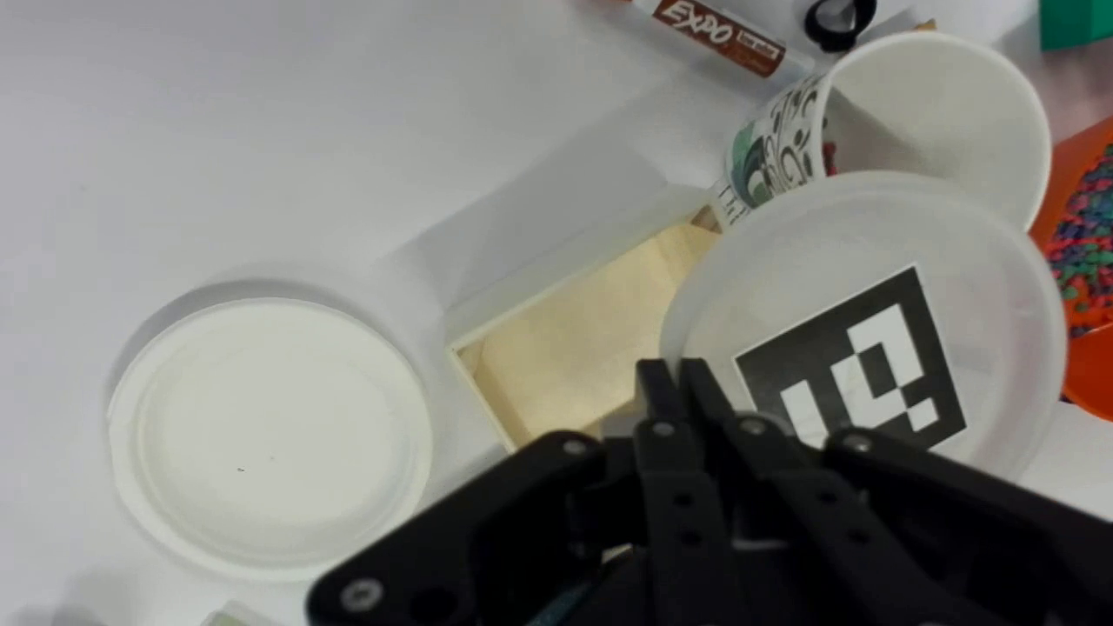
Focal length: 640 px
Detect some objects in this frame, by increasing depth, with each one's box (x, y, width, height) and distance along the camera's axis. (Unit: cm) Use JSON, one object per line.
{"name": "patterned paper cup", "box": [724, 31, 327, 199], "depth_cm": 25.0}
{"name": "brown Expo marker", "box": [625, 0, 189, 84], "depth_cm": 29.9}
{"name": "white paper plate", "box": [108, 298, 324, 283], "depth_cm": 32.7}
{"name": "wooden box", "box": [448, 185, 271, 265], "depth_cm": 33.9}

